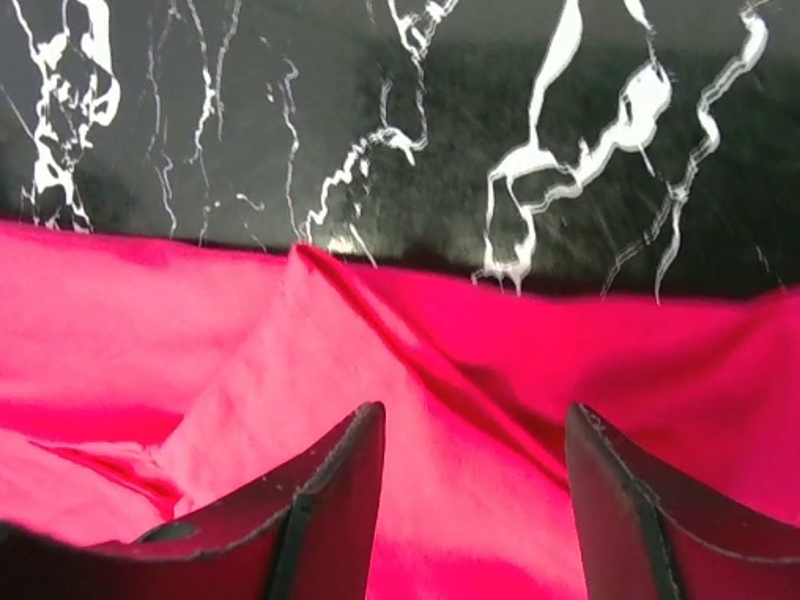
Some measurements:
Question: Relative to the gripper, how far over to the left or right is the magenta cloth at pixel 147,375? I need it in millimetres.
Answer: Left: 139 millimetres.

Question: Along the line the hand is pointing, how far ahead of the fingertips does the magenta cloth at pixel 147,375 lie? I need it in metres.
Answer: 0.07 metres.

